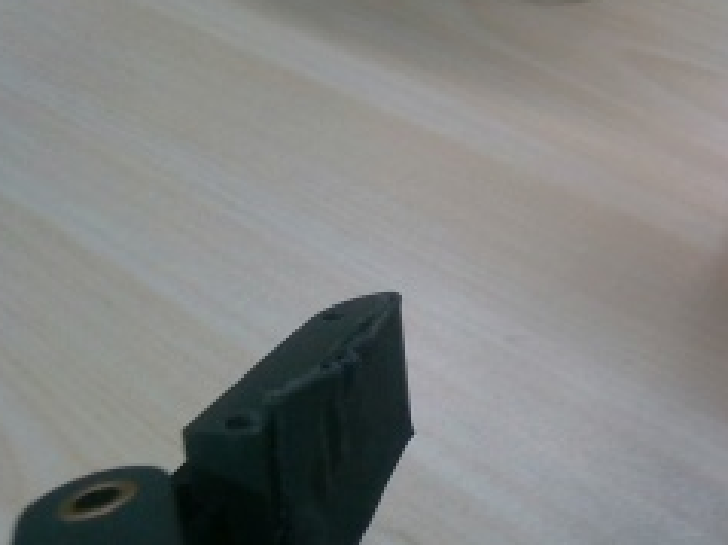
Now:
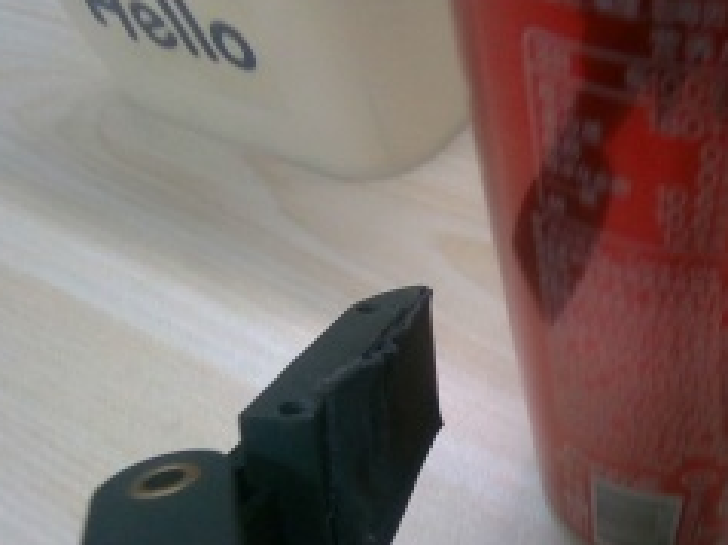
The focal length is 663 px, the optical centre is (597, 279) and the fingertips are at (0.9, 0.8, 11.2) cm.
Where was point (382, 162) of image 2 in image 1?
out of view
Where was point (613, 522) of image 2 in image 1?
out of view
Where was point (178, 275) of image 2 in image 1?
[393, 65]
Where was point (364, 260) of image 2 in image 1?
[559, 64]
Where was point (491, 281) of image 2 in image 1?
[681, 86]
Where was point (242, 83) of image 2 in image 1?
out of view
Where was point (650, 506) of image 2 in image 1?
out of view
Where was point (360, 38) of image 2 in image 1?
out of view
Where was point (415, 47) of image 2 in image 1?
out of view
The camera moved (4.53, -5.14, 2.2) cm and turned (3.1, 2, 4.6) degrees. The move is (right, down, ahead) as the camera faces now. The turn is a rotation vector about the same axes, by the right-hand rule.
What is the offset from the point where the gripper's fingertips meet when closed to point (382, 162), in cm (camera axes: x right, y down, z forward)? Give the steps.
In image 1: out of view, so can't triangulate
Depth ≈ 21.6 cm
Right of the camera = (x − centre x) × depth ÷ focal length = (382 − 597) × 21.6 ÷ 663 = -7.0 cm
Down from the camera = (y − centre y) × depth ÷ focal length = (162 − 279) × 21.6 ÷ 663 = -3.8 cm
Offset = (right, down, depth) − fingertips = (-7.0, -3.8, 21.6) − (0.9, 0.8, 11.2) = (-7.9, -4.6, 10.4) cm
If I closed now, would that point be between the fingertips? no
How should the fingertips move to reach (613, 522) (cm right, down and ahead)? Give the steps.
In image 1: out of view, so can't triangulate
Depth ≈ 12.4 cm
Right of the camera = (x − centre x) × depth ÷ focal length = (613 − 597) × 12.4 ÷ 663 = 0.3 cm
Down from the camera = (y − centre y) × depth ÷ focal length = (522 − 279) × 12.4 ÷ 663 = 4.5 cm
Offset = (right, down, depth) − fingertips = (0.3, 4.5, 12.4) − (0.9, 0.8, 11.2) = (-0.6, 3.7, 1.2) cm
If I closed now, would that point be between the fingertips? no
